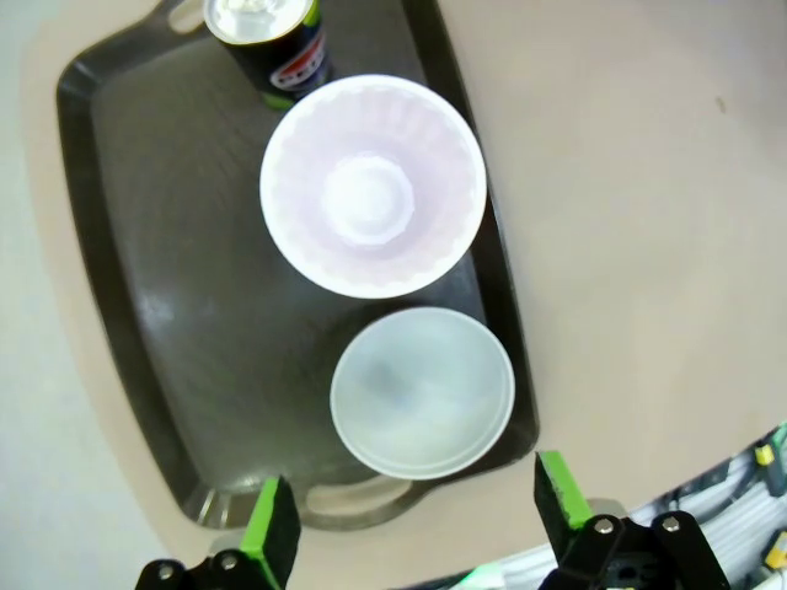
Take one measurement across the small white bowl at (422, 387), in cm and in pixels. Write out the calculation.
Actual span: about 12.8 cm
Opposite edges: (331, 393), (514, 393)
Span in pixels = 514 - 331 = 183 px
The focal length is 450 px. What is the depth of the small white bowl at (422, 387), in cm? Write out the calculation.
Distance from the camera = focal length * actual span / span in pixels = 450 * 12.8 / 183 = 31.5 cm
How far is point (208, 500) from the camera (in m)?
0.33
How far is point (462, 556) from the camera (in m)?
0.37
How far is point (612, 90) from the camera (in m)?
0.29
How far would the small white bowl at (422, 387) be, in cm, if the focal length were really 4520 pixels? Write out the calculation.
Distance from the camera = focal length * actual span / span in pixels = 4520 * 12.8 / 183 = 316.2 cm
